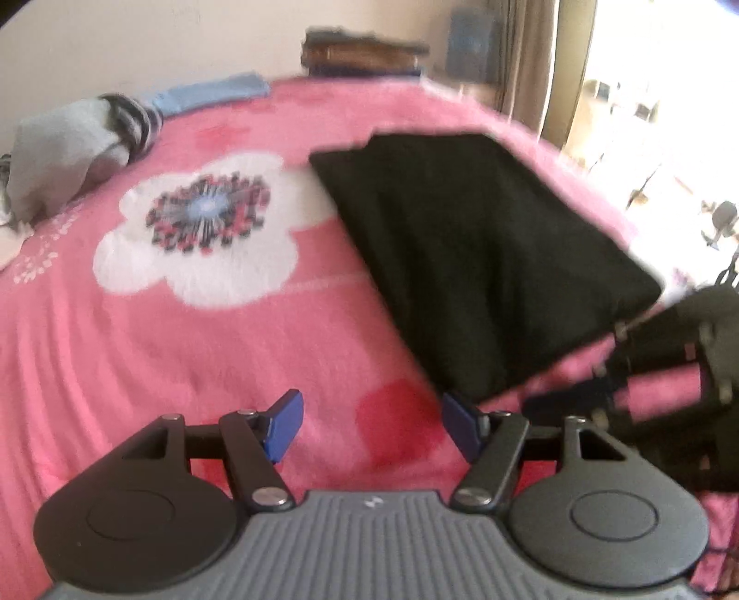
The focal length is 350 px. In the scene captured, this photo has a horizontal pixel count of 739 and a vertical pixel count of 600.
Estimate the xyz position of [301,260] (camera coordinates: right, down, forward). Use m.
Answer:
(-0.051, -0.042, 0.245)

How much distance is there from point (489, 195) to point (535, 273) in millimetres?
97

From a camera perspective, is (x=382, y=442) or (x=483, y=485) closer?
(x=483, y=485)

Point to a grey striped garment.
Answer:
[69, 143]

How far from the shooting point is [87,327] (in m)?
0.193

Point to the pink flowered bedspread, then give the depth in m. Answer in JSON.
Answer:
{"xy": [139, 360], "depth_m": 0.183}

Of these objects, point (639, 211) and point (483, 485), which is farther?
point (639, 211)

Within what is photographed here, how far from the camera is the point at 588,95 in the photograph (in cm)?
126.3

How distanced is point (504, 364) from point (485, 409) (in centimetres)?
2.9

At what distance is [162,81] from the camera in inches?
41.28

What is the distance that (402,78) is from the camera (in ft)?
2.056

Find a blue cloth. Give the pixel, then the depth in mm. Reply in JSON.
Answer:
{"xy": [208, 95], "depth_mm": 553}

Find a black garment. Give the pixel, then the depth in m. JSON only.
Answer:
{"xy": [485, 259], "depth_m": 0.227}

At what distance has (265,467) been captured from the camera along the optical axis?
0.071 m

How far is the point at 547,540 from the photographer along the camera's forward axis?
44mm

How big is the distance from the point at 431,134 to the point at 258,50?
1.361 metres

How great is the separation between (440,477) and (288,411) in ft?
0.268

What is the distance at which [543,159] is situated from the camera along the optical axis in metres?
0.375

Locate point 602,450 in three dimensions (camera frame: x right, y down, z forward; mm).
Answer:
(63, 36, 73)

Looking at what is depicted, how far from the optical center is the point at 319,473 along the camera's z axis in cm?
15.2

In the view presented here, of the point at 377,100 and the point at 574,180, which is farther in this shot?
the point at 377,100
